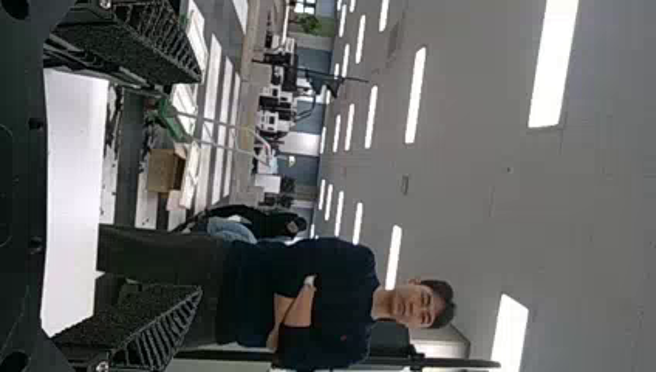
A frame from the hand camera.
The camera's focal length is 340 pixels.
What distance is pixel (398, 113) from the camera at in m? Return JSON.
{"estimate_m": 5.36}
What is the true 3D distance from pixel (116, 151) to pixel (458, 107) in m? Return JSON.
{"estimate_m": 3.03}
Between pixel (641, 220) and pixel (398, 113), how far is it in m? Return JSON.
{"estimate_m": 4.06}
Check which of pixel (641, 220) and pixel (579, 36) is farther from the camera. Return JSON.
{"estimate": "pixel (579, 36)"}
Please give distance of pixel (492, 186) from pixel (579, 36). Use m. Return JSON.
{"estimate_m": 1.16}
